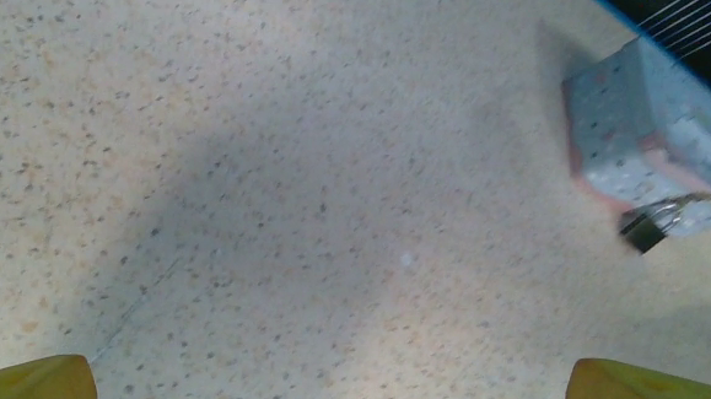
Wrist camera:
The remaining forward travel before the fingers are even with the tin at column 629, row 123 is 32 cm.
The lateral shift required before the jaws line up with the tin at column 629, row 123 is 25 cm to the right.
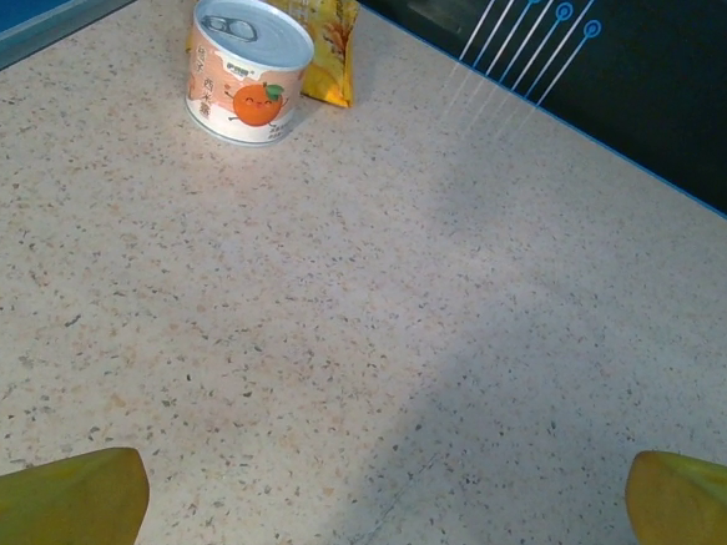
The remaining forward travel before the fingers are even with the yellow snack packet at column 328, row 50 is 37 cm.
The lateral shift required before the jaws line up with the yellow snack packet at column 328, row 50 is 5 cm to the left.
